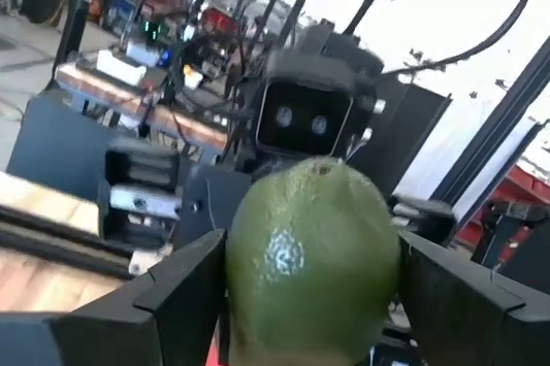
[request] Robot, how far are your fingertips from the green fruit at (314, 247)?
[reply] The Euclidean distance from the gripper fingertips to the green fruit at (314, 247) is 31 millimeters.
